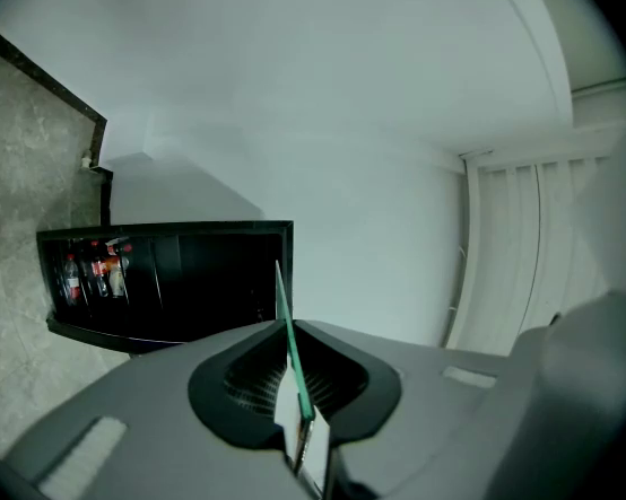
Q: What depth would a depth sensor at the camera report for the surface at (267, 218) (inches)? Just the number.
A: 33
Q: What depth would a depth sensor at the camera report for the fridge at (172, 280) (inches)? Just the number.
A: 25
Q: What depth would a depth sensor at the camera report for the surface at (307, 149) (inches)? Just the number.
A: 33
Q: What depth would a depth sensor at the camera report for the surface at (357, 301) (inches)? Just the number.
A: 42
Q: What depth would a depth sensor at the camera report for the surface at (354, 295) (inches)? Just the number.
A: 42
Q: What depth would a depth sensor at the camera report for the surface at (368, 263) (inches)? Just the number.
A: 42
